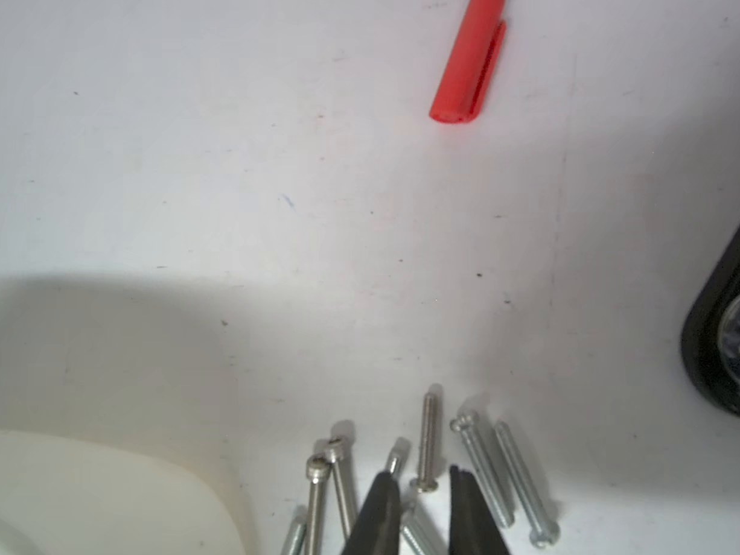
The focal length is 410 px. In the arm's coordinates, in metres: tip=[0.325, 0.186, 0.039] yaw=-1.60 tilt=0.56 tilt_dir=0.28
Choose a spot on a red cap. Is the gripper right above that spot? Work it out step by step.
Red cap: at (471, 63)
Spot straight below the gripper: (435, 444)
Gap right in the image ≈ 0.012 m
Gap up in the image ≈ 0.110 m
Image right, in the arm's axes = (cos(yaw), sin(yaw)) = (cos(-1.60), sin(-1.60)) = (-0.029, -1.000)
Image up, in the arm's axes = (-sin(yaw), cos(yaw)) = (1.000, -0.029)
Move = gap right · image right + gap up · image up = 0.012 · (-0.029, -1.000) + 0.110 · (1.000, -0.029) = (0.110, -0.015) m
New position = tip + move = (0.325, 0.186) + (0.110, -0.015) = (0.435, 0.171) m
Length of the move = √(0.110² + (-0.015)²) = 0.111 m
Lined up (within 0.02 m)? 0.111 ≥ 0.02, so no
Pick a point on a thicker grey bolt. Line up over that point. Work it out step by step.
Thicker grey bolt: at (543, 535)
Spot straight below the gripper: (435, 444)
Gap right in the image ≈ 0.033 m
Gap up in the image ≈ -0.022 m
Image right, in the arm's axes = (cos(yaw), sin(yaw)) = (cos(-1.60), sin(-1.60)) = (-0.029, -1.000)
Image up, in the arm's axes = (-sin(yaw), cos(yaw)) = (1.000, -0.029)
Move = gap right · image right + gap up · image up = 0.033 · (-0.029, -1.000) + (-0.022) · (1.000, -0.029) = (-0.023, -0.032) m
New position = tip + move = (0.325, 0.186) + (-0.023, -0.032) = (0.302, 0.154) m
Length of the move = √((-0.023)² + (-0.032)²) = 0.039 m
Lined up to begin with (within 0.02 m)? 0.039 ≥ 0.02, so no
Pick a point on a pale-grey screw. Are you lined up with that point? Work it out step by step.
Pale-grey screw: at (338, 444)
Spot straight below the gripper: (435, 444)
Gap right in the image ≈ -0.032 m
Gap up in the image ≈ -0.003 m
Image right, in the arm's axes = (cos(yaw), sin(yaw)) = (cos(-1.60), sin(-1.60)) = (-0.029, -1.000)
Image up, in the arm's axes = (-sin(yaw), cos(yaw)) = (1.000, -0.029)
Move = gap right · image right + gap up · image up = -0.032 · (-0.029, -1.000) + (-0.003) · (1.000, -0.029) = (-0.002, 0.032) m
New position = tip + move = (0.325, 0.186) + (-0.002, 0.032) = (0.323, 0.218) m
Length of the move = √((-0.002)² + 0.032²) = 0.032 m
Lined up (within 0.02 m)? 0.032 ≥ 0.02, so no
